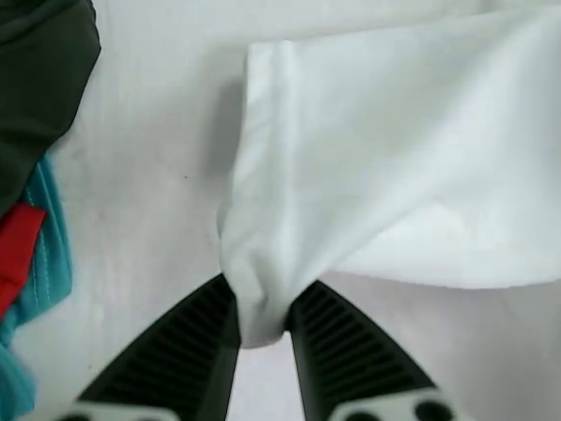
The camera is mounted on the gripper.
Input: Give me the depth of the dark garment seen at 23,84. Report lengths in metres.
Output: About 0.193 m.
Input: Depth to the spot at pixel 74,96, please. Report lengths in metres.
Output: Maybe 0.202 m.
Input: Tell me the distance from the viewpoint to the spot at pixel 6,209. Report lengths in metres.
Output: Maybe 0.184 m.
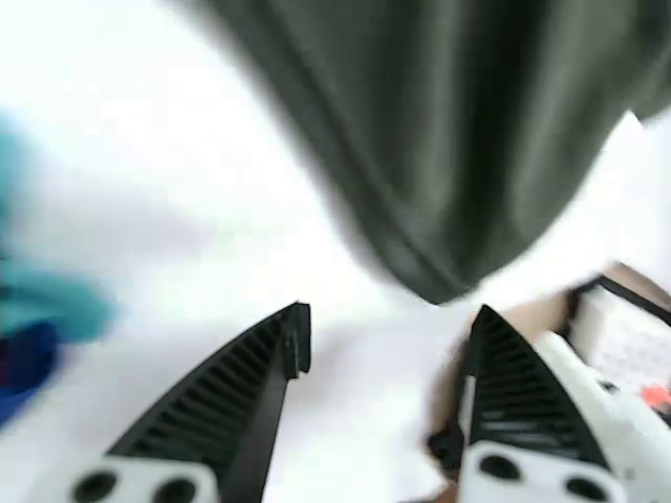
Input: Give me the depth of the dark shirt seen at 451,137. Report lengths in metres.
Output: About 0.163 m.
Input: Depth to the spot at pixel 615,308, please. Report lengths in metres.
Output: Maybe 0.204 m.
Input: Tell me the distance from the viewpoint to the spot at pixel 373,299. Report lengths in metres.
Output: Maybe 0.195 m.
